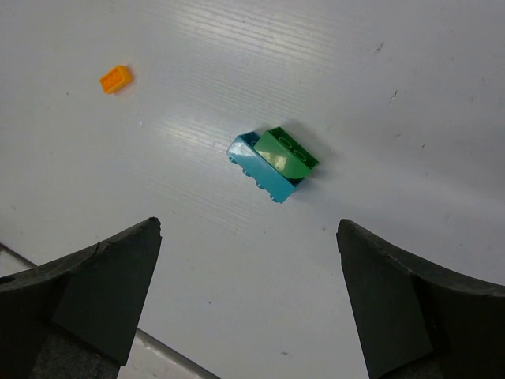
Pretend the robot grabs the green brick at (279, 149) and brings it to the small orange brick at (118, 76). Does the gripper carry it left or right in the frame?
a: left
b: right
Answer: a
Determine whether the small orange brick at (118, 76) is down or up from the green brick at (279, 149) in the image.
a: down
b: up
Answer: b
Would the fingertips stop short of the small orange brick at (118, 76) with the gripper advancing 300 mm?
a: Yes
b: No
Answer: b
